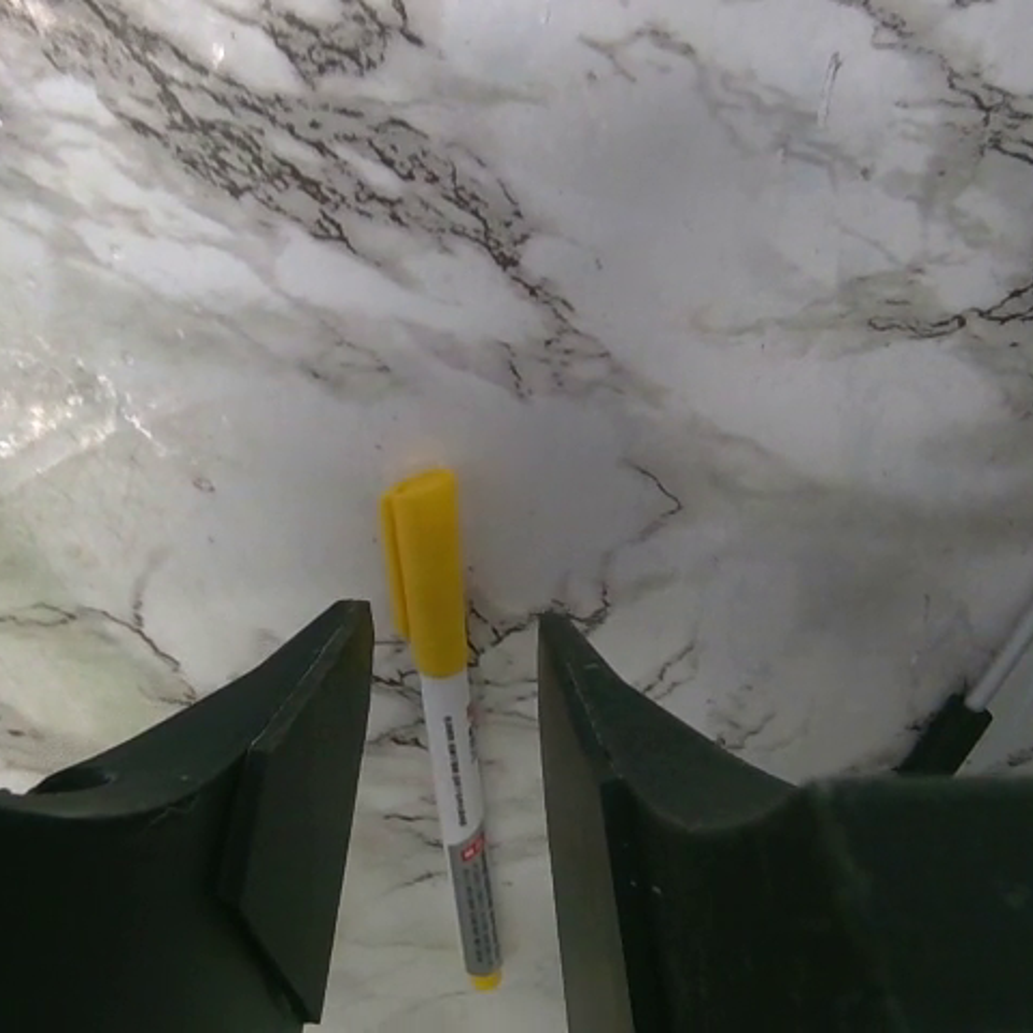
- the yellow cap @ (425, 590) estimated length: 40 mm
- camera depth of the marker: 158 mm
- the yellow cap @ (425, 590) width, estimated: 14 mm
